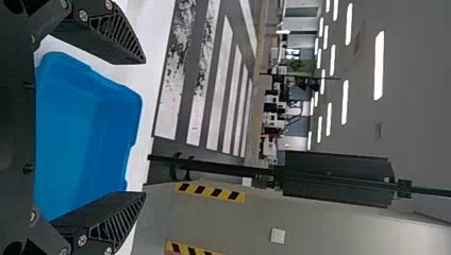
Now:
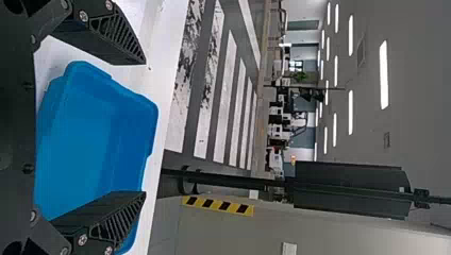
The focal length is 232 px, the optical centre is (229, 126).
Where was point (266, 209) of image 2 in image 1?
[257, 196]
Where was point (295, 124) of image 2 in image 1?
[290, 113]
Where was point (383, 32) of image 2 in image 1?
[383, 23]
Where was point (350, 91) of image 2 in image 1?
[345, 82]
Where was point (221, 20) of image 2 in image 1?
[217, 5]
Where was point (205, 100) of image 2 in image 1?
[199, 87]
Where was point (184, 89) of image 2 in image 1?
[177, 76]
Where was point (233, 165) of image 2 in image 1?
[226, 152]
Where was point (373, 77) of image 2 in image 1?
[369, 67]
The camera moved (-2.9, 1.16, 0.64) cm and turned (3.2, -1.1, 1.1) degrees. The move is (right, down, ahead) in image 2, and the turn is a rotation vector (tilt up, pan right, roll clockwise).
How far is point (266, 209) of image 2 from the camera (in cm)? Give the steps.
Match in image 1: (257, 196)
Lens distortion: small
Without the rotation = (257, 196) rotated by (-3.2, 1.1, -1.1) degrees = (264, 210)
Shift in x = 264 - 266 = -2 px, too small to triangulate
Depth ≈ 227.4 cm
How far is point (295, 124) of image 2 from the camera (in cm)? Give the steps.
Match in image 1: (290, 113)
Lens distortion: small
Without the rotation = (290, 113) rotated by (-3.2, 1.1, -1.1) degrees = (295, 125)
Shift in y = 125 - 124 = 1 px, too small to triangulate
Depth ≈ 1013.5 cm
